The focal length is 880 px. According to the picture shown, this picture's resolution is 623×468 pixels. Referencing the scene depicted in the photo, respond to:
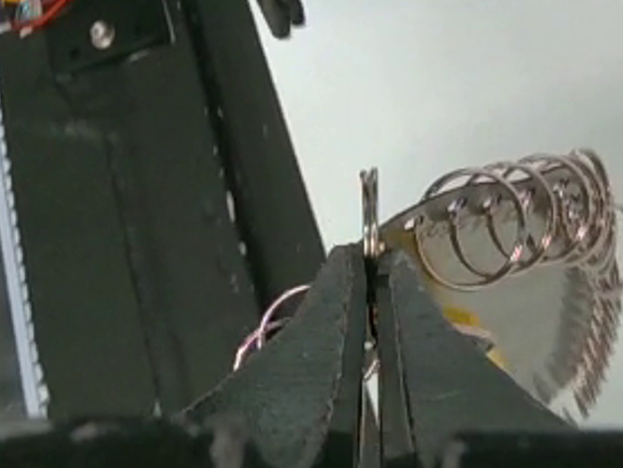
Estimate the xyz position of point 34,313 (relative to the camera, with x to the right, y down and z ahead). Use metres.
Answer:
(-0.145, 0.041, 0.482)

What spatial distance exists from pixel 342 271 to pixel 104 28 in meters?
0.42

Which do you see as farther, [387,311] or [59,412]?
[59,412]

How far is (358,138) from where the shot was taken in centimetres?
46.5

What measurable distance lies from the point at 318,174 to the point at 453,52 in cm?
9.7

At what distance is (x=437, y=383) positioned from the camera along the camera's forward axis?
3.46 inches

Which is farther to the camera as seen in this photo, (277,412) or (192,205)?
(192,205)

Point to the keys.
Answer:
(540, 257)

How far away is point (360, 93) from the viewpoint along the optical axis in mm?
472

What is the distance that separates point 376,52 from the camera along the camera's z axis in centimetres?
47.5

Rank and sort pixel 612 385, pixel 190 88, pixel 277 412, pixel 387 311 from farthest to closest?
pixel 190 88 → pixel 612 385 → pixel 387 311 → pixel 277 412

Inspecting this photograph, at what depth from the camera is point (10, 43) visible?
21.08 inches

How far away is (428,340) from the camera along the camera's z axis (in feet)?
0.33

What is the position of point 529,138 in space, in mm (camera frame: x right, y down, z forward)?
(111, -49, 440)

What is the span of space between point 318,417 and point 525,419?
0.02 metres

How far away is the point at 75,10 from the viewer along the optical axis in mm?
523

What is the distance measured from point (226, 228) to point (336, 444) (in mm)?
403

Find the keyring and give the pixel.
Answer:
[369,205]

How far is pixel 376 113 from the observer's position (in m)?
0.47
